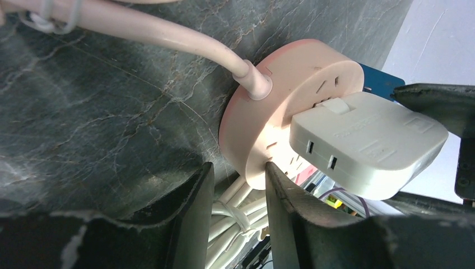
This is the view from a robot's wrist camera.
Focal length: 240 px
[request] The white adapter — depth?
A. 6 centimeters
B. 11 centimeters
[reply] B. 11 centimeters
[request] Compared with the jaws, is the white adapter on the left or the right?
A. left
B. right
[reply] B. right
